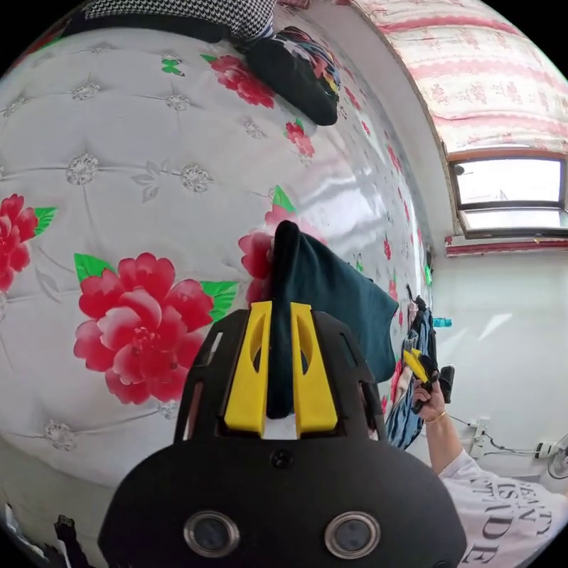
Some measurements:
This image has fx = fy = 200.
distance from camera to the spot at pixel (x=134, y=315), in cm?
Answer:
I'd say 13.2cm.
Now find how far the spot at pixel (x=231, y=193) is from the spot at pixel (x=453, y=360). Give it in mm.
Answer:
1935mm or so.
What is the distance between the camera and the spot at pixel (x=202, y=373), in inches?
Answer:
It's roughly 2.8in from the lens.
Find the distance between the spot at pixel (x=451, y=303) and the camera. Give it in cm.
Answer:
The spot at pixel (x=451, y=303) sits about 149.2cm away.
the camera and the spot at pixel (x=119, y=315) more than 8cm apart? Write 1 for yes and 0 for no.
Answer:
1
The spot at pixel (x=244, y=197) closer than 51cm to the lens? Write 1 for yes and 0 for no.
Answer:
1
